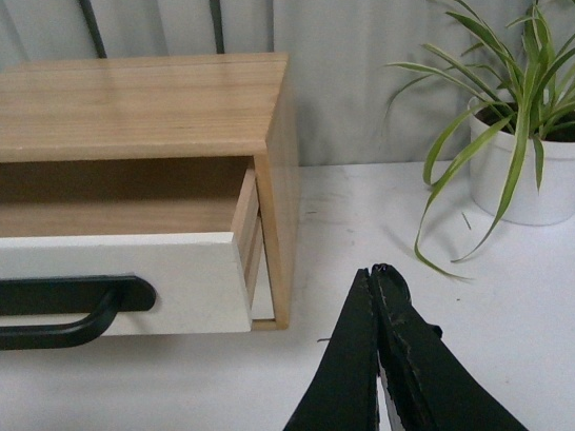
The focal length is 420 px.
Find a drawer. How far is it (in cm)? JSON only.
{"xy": [175, 222], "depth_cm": 35.8}
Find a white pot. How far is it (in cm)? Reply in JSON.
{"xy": [570, 162], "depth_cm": 48.1}
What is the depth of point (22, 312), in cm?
25.0
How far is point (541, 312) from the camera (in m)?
0.430
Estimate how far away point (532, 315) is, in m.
0.428
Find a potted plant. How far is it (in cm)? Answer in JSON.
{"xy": [507, 154], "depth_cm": 50.4}
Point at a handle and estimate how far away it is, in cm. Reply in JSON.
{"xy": [125, 293], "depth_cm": 24.3}
